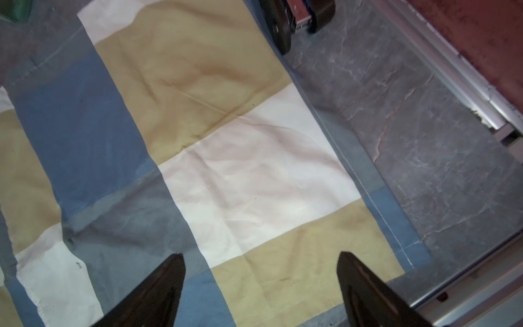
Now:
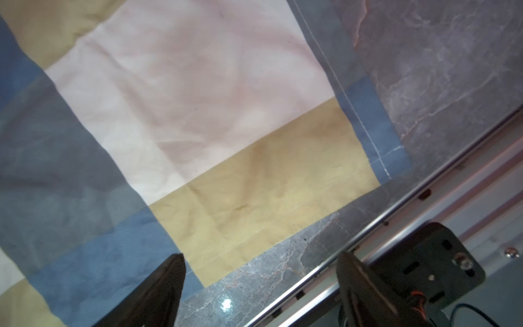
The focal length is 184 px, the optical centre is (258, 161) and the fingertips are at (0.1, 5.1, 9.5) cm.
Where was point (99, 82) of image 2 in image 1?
[191, 176]
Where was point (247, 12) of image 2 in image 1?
[297, 139]
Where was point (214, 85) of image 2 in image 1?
[270, 183]
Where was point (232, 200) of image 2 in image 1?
[278, 272]
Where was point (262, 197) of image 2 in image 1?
[303, 272]
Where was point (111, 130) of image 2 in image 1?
[193, 209]
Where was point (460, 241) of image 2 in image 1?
out of view
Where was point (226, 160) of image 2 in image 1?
[274, 238]
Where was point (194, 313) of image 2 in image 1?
out of view
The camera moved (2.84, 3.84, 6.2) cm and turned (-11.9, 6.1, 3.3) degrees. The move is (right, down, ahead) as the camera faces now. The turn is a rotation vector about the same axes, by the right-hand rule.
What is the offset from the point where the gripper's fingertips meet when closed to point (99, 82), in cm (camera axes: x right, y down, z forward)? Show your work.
Match in image 1: (191, 176)
Lens distortion: small
Without the rotation = (191, 176) rotated by (11.9, -6.1, -3.3) degrees = (167, 142)
Disparity in x = 167 - 99 = 68 px
Pixels from centre = 167 - 258 = -91 px
Depth = (focal length × move right - pixels from centre × move ahead) / disparity = (184 × 2.84 - (-91) × 6.2) / 68 = (522.56 - (-564.2)) / 68 = 1086.76 / 68 = 16.0 cm
Right of the camera ≈ -13.9 cm
Down from the camera ≈ -6.4 cm
From the fingertips = (right, down, depth) - fingertips = (-13.9, -6.4, 16.0) - (0.1, 5.1, 9.5) = (-14.0, -11.5, 6.5) cm
Between the fingers? no
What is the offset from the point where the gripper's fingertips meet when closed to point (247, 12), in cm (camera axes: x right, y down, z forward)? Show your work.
Match in image 1: (297, 139)
Lens distortion: small, but non-square pixels can throw off triangulation
Depth ≈ 14.1 cm
Right of the camera ≈ -0.8 cm
Down from the camera ≈ -10.6 cm
From the fingertips = (right, down, depth) - fingertips = (-0.8, -10.6, 14.1) - (0.1, 5.1, 9.5) = (-0.9, -15.7, 4.6) cm
Between the fingers? no
